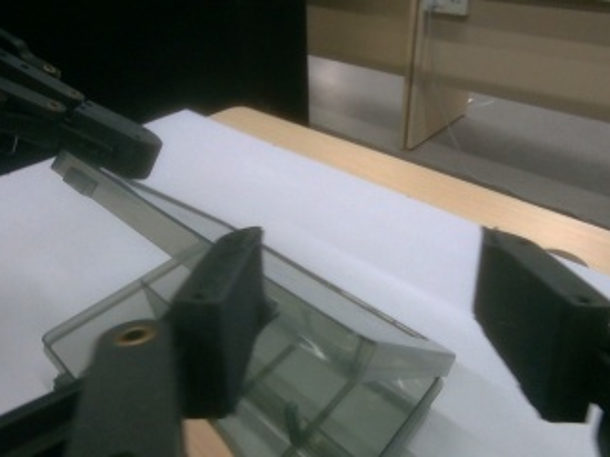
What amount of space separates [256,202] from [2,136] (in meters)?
0.255

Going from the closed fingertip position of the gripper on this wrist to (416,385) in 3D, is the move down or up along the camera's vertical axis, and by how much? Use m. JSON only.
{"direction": "down", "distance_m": 0.089}

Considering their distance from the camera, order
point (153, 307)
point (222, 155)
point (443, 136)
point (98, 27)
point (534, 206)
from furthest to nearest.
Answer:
point (443, 136)
point (98, 27)
point (222, 155)
point (534, 206)
point (153, 307)

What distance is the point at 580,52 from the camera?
1.269m

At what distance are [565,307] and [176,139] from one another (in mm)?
547

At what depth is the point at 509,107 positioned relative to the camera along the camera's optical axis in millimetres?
2254

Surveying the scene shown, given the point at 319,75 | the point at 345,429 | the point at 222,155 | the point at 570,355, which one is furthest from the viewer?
the point at 319,75

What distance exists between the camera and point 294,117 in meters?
1.539

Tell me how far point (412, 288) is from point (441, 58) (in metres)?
1.542

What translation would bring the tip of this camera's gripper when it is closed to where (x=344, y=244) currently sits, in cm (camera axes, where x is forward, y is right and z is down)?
(25.5, 1.9, 0.8)

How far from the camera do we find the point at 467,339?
0.276 m

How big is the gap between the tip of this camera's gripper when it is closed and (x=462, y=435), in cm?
17.5

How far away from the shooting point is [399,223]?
38.5 centimetres

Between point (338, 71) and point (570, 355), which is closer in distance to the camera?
point (570, 355)

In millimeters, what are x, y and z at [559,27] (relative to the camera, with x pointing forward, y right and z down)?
(1271, 819, -648)

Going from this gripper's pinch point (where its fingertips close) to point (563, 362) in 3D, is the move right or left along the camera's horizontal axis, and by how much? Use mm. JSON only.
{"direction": "right", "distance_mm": 27}

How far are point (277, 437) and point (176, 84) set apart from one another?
106.2 cm

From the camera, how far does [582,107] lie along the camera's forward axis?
4.425 ft

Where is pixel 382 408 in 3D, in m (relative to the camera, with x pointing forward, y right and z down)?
(0.241, 0.046, 0.106)

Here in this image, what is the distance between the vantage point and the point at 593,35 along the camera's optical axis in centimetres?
122.0

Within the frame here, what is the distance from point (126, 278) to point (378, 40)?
167.1 cm

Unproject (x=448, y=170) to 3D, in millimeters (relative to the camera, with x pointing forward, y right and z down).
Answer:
(1787, 635, -256)

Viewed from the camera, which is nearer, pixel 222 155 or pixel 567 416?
pixel 567 416

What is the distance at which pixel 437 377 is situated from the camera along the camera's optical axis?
0.690ft

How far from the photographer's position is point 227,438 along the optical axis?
23.5 cm

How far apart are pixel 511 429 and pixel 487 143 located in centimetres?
196.7
